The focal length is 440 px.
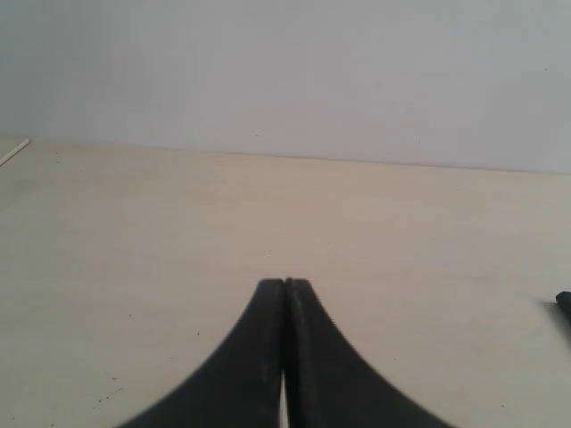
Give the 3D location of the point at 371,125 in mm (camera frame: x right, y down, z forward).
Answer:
(133, -104, 664)

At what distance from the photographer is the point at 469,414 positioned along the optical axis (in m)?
0.325

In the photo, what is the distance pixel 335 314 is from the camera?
0.404m

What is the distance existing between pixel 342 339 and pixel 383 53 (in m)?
0.573

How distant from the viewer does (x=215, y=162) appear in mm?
672

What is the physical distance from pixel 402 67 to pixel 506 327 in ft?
1.197

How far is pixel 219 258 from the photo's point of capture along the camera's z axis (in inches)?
18.38

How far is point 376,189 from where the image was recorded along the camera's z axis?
2.043 feet

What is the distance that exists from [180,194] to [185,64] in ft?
0.621

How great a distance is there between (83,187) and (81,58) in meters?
0.190

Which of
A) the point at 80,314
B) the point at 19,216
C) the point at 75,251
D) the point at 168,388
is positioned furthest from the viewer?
the point at 19,216

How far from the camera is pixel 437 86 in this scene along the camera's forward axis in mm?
625

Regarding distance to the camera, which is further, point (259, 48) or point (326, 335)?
point (259, 48)

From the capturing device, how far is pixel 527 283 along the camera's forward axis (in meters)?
0.460

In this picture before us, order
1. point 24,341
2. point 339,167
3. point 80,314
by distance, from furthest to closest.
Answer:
point 339,167 → point 80,314 → point 24,341

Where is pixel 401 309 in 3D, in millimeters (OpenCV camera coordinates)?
(110, 109, 415)

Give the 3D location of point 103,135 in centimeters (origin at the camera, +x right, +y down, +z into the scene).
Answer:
(-28.3, -9.3, 69.5)

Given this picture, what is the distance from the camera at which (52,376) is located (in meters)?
0.332

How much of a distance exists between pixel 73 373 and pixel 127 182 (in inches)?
12.21

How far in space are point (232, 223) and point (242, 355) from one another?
1.485 ft

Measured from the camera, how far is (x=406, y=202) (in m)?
0.594

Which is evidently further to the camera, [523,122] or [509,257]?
[523,122]

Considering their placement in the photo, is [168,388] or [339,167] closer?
[168,388]
